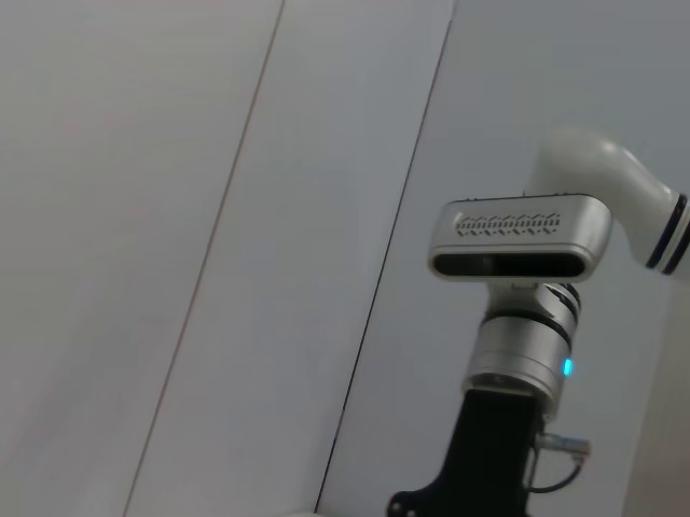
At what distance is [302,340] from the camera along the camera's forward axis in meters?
0.831

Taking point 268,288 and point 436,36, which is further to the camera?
point 436,36

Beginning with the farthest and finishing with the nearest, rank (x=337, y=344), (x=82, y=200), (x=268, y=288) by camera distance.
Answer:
(x=337, y=344) > (x=268, y=288) > (x=82, y=200)

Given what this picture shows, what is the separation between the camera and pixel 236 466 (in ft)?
2.465

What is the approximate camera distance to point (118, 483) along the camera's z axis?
590 mm

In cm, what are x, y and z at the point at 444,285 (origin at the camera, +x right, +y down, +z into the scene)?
(15.6, 3.6, 95.8)

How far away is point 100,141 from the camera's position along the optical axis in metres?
0.499

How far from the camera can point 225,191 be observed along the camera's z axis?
637mm

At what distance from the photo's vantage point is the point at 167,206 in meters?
0.573

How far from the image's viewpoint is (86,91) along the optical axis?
1.571ft

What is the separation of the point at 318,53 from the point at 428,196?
33.9 cm

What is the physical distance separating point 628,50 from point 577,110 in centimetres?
10.8

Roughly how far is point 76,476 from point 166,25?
0.376 metres

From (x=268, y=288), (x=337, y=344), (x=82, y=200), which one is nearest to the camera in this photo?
(x=82, y=200)

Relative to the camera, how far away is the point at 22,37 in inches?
16.91

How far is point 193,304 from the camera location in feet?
2.065

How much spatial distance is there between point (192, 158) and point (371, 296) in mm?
465

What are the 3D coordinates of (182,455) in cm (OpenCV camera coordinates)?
(-15.5, 19.4, 66.2)

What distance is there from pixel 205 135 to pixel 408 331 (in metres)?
0.483

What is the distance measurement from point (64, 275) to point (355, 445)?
1.878 ft

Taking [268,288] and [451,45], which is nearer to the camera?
[268,288]

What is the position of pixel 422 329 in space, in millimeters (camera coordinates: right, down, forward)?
(123, 99, 957)

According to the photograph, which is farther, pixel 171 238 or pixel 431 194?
pixel 431 194
